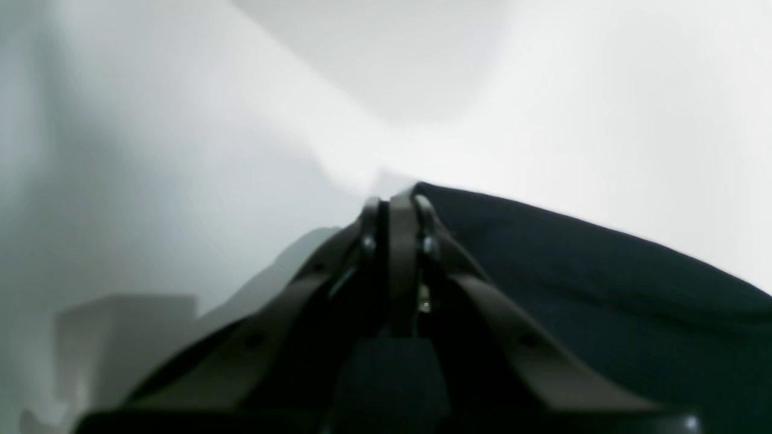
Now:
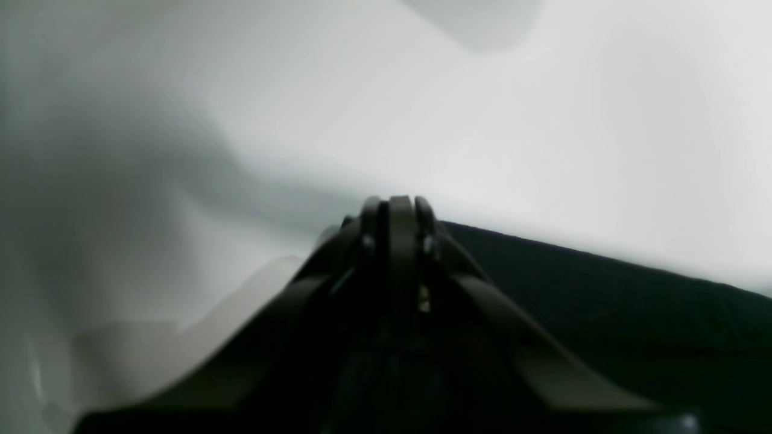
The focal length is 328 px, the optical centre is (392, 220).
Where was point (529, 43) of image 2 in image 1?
[471, 122]
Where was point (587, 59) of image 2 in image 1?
[553, 148]
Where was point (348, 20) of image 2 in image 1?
[196, 80]
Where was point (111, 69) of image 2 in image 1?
out of view
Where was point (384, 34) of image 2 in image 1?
[251, 102]
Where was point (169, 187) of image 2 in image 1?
out of view
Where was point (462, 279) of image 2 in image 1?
on the gripper
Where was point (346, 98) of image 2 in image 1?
[172, 206]
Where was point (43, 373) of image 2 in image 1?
out of view
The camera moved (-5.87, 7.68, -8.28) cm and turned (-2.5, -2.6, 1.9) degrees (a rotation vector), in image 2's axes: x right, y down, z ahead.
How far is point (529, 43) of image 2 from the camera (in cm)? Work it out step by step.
Same point in image 1: (471, 122)
Lens distortion: small
With the camera's turn undone = (471, 122) rotated by (2.5, 2.6, -1.9) degrees = (485, 102)
Shift in y = 102 − 43 = 59 px
Pixels from centre = 102 − 220 = -118 px
Depth = (focal length × move down − pixels from centre × move ahead) ÷ shift = (328 × 7.68 − (-118) × (-8.28)) ÷ 59 = (2519.04 − 977.04) ÷ 59 = 1542 ÷ 59 = 26.1 cm
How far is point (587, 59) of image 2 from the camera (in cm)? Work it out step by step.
Same point in image 1: (553, 148)
Lens distortion: small
With the camera's turn undone = (553, 148) rotated by (2.5, 2.6, -1.9) degrees = (571, 125)
Shift in y = 125 − 59 = 66 px
Pixels from centre = 125 − 220 = -95 px
Depth = (focal length × move down − pixels from centre × move ahead) ÷ shift = (328 × 7.68 − (-95) × (-8.28)) ÷ 66 = (2519.04 − 786.6) ÷ 66 = 1732.44 ÷ 66 = 26.2 cm
